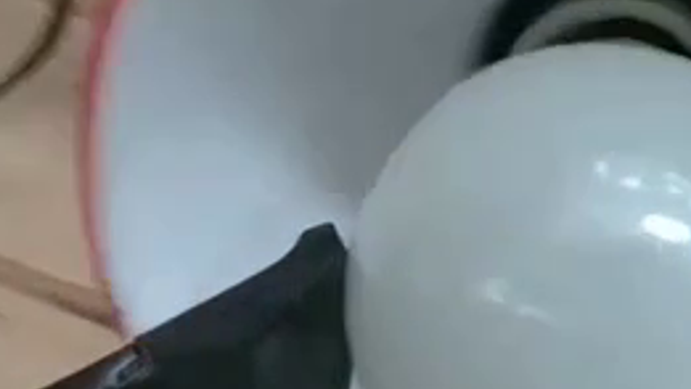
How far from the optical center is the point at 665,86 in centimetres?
8.8

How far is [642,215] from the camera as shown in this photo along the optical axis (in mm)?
82

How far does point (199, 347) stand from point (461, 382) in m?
0.027

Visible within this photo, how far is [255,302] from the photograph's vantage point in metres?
0.089

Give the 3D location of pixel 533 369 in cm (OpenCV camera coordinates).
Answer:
(1.9, 1.8, 8.7)

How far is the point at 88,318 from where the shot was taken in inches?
11.04

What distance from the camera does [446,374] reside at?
9.1 centimetres

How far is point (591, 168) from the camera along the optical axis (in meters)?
0.084

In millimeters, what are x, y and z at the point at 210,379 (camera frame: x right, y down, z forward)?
(-10, 15, 75)

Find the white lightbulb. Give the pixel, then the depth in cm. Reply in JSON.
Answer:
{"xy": [599, 302], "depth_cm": 8.4}

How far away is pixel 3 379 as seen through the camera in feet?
0.974

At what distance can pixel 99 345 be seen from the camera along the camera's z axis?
282 mm
